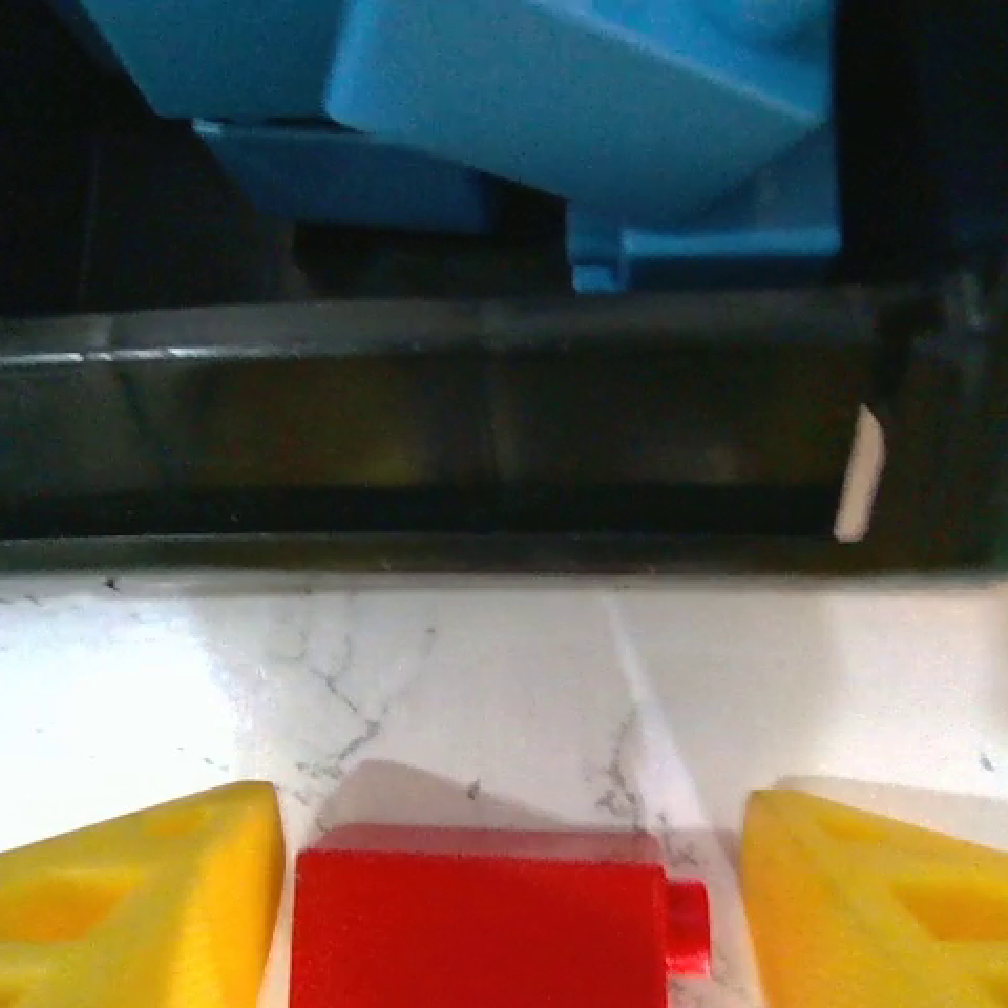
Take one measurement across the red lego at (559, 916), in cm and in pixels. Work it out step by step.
Physical span ≈ 4.3 cm
Endpoints: (295, 916), (708, 916)
Span in the image = 708 − 295 = 413 px
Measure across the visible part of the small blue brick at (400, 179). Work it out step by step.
Physical span ≈ 3.1 cm
Endpoints: (226, 167), (494, 187)
Span in the image = √((494 − 226)² + (187 − 167)²) = 269 px
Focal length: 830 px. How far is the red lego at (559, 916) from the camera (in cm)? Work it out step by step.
Distance = focal length × physical span ÷ span in the image = 830 × 4.3 ÷ 413 = 8.6 cm
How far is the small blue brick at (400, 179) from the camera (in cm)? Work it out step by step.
Distance = focal length × physical span ÷ span in the image = 830 × 3.1 ÷ 269 = 9.6 cm
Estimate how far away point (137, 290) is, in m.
0.111
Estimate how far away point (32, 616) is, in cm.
11.2
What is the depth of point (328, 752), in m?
0.103
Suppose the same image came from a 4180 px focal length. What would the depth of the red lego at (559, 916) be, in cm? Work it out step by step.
Distance = focal length × physical span ÷ span in the image = 4180 × 4.3 ÷ 413 = 43.5 cm
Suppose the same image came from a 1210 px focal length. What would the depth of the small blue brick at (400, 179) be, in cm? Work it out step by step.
Distance = focal length × physical span ÷ span in the image = 1210 × 3.1 ÷ 269 = 13.9 cm
